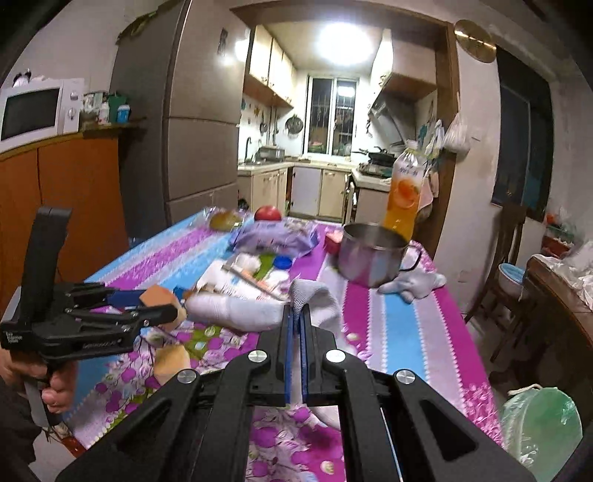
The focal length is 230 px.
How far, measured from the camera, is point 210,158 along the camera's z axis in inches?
38.25

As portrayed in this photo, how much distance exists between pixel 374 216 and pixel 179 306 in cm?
156.2

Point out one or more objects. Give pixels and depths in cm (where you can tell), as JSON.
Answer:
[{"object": "grey-white glove", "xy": [315, 297], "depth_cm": 13.0}, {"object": "green-lined bin", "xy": [541, 426]}]

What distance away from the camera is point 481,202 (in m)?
1.093

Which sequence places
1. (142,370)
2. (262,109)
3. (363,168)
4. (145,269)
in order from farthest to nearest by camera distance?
(262,109)
(363,168)
(145,269)
(142,370)

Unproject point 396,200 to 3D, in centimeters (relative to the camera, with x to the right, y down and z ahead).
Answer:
(24.2, -12.8, 50.5)

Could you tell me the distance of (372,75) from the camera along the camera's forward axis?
214.7 centimetres

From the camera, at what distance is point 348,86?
8.907 feet

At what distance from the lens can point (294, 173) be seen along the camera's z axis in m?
2.949

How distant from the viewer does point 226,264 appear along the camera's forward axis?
12.51 inches

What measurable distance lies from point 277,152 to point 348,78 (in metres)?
1.688

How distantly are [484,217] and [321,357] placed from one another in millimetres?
1650

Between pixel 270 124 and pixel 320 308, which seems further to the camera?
pixel 270 124

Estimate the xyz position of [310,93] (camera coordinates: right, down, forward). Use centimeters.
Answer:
(22.4, -245.0, 286.2)

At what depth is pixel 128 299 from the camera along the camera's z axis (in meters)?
0.183

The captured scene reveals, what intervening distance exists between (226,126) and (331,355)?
1.220m

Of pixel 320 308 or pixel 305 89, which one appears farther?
pixel 305 89

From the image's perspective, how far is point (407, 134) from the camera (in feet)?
5.851
